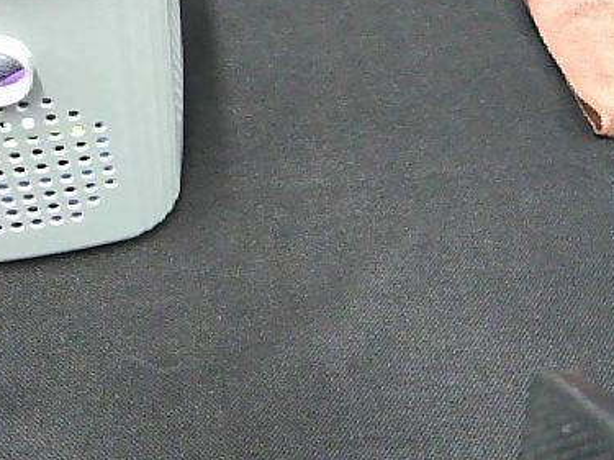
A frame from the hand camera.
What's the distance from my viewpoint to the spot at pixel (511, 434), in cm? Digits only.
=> 37.1
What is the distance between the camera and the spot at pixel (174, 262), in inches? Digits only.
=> 16.7
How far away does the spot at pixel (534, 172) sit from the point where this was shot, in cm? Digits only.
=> 47.8
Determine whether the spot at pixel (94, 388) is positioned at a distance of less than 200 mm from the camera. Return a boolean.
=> false
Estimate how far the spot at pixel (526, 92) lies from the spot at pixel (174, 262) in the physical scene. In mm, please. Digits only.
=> 252
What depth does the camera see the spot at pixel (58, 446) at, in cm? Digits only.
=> 36.1
